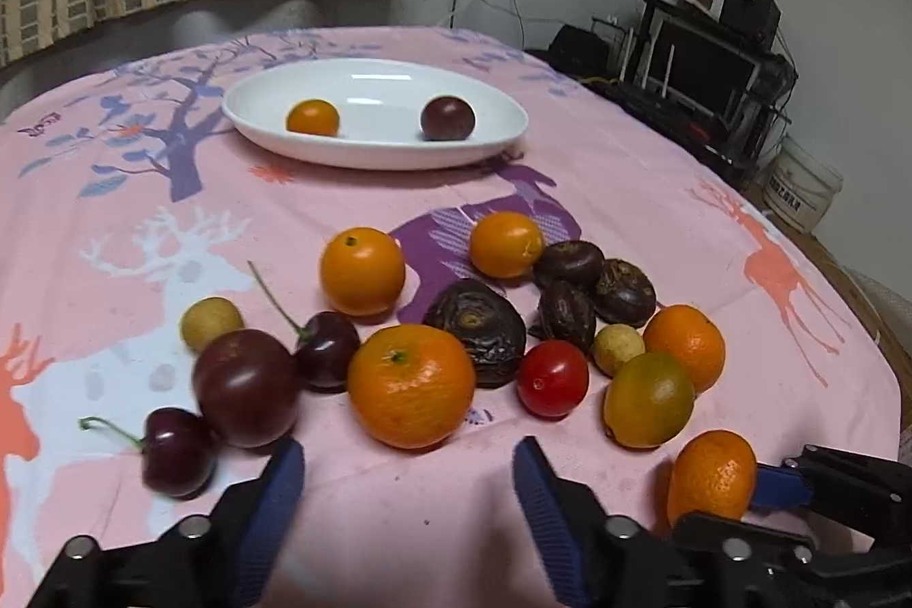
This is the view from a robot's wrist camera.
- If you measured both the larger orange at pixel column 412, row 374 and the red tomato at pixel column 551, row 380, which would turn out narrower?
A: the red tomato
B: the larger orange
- A
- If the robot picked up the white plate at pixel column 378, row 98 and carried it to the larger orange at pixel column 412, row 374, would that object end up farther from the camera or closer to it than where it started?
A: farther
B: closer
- B
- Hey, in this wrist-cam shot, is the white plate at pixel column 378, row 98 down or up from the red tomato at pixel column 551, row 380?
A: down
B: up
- B
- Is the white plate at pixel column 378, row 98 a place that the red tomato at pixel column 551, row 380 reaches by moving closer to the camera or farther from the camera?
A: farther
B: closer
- A
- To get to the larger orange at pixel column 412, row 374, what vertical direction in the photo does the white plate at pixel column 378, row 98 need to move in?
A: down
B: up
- A
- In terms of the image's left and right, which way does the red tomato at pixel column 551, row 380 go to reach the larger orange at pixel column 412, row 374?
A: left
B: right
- A
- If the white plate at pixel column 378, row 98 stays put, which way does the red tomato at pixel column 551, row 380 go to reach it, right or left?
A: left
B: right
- A
